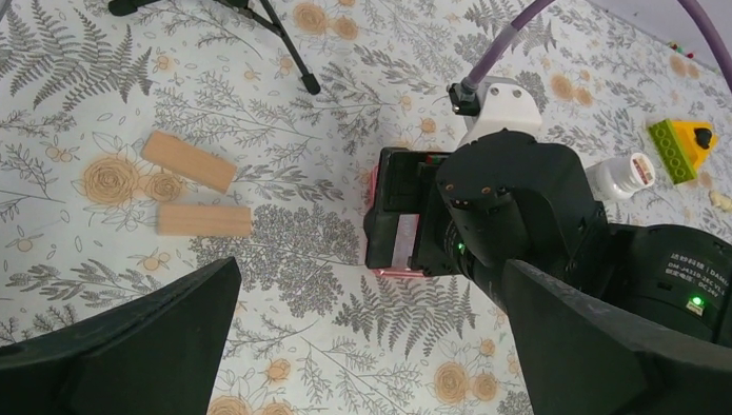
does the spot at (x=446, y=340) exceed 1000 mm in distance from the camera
no
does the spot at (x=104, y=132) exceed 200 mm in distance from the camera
yes
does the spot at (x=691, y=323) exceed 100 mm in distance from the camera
yes
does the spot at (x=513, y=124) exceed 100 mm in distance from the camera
yes
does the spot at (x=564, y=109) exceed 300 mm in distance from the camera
yes
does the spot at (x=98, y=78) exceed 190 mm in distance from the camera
yes
